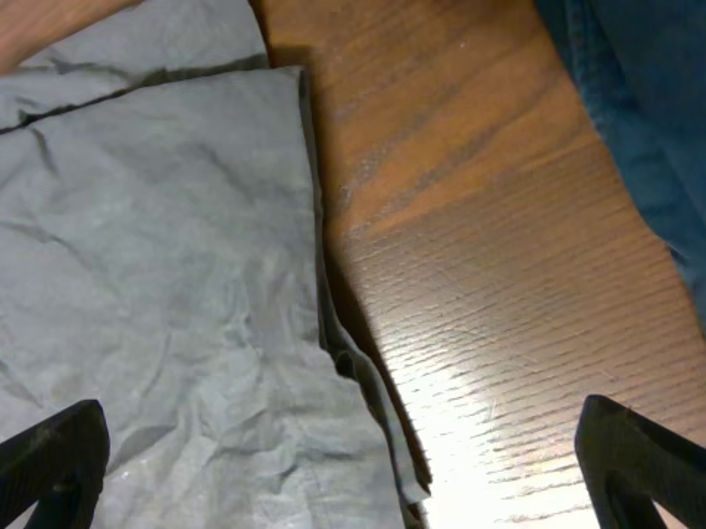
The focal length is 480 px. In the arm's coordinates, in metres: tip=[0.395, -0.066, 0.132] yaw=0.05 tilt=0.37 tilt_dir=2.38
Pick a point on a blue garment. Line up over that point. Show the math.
Blue garment: pixel (690, 71)
Where the gripper would land: (415, 288)
Gap right in the image ≈ 0.099 m
Gap up in the image ≈ 0.091 m
Image right, in the arm's axes = (cos(yaw), sin(yaw)) = (cos(0.05), sin(0.05)) = (0.999, 0.050)
Image up, in the arm's axes = (-sin(yaw), cos(yaw)) = (-0.050, 0.999)
Move = gap right × image right + gap up × image up = 0.099 × (0.999, 0.050) + 0.091 × (-0.050, 0.999) = (0.094, 0.096) m
Goal = tip + move = (0.395, -0.066) + (0.094, 0.096) = (0.489, 0.030) m
Length of the move = √(0.094² + 0.096²) = 0.134 m
Lined up already (within 0.02 m)? 0.134 ≥ 0.02, so no
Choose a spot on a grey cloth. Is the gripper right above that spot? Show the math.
Grey cloth: pixel (102, 274)
Where the gripper would land: (415, 288)
Gap right in the image ≈ -0.180 m
Gap up in the image ≈ -0.003 m
Image right, in the arm's axes = (cos(yaw), sin(yaw)) = (cos(0.05), sin(0.05)) = (0.999, 0.050)
Image up, in the arm's axes = (-sin(yaw), cos(yaw)) = (-0.050, 0.999)
Move = gap right × image right + gap up × image up = -0.180 × (0.999, 0.050) + (-0.003) × (-0.050, 0.999) = (-0.180, -0.012) m
Goal = tip + move = (0.395, -0.066) + (-0.180, -0.012) = (0.215, -0.078) m
Length of the move = √((-0.180)² + (-0.012)²) = 0.180 m
Lined up (within 0.02 m)? 0.180 ≥ 0.02, so no
